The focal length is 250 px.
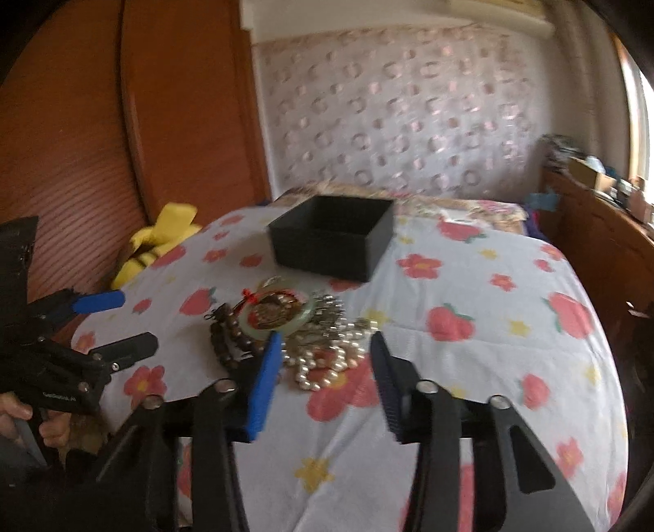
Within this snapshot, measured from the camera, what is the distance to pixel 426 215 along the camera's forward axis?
107.7cm

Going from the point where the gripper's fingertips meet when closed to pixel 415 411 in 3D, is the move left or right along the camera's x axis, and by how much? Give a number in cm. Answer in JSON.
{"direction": "right", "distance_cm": 2.7}

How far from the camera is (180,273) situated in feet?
1.119

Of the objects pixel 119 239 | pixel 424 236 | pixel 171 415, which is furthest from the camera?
pixel 119 239

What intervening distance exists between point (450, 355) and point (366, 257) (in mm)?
127

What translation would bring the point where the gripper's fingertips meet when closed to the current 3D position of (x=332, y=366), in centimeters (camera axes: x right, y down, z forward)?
(0.4, 3.2, 5.4)

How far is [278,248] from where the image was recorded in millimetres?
306

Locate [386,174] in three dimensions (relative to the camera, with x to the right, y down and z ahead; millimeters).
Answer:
(514, -856, 1969)

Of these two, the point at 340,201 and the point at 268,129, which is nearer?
the point at 340,201

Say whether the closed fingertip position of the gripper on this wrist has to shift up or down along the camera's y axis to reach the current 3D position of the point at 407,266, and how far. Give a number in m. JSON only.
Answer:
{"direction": "up", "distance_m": 0.048}

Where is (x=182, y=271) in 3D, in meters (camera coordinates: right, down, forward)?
(-0.222, -0.007, 0.345)

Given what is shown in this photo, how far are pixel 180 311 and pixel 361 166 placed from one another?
2052mm

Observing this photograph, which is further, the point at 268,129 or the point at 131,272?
the point at 268,129

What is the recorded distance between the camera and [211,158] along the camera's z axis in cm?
99.3

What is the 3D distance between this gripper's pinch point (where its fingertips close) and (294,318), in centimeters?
8.4

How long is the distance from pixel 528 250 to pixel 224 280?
17.75 inches

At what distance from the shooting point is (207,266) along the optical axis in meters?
0.348

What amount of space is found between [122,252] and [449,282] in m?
0.774

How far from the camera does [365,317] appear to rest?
0.233 meters

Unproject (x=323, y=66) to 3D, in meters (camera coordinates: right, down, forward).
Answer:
(-0.017, -1.739, 1.559)

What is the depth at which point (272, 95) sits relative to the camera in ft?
6.009

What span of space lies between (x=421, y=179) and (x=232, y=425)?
217.4 cm

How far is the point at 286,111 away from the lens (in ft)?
6.208

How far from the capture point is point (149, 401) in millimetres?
62

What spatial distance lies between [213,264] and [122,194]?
674 mm

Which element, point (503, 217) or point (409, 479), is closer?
point (409, 479)

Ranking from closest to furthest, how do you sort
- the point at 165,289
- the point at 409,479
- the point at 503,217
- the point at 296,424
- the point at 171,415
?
the point at 171,415
the point at 409,479
the point at 296,424
the point at 165,289
the point at 503,217
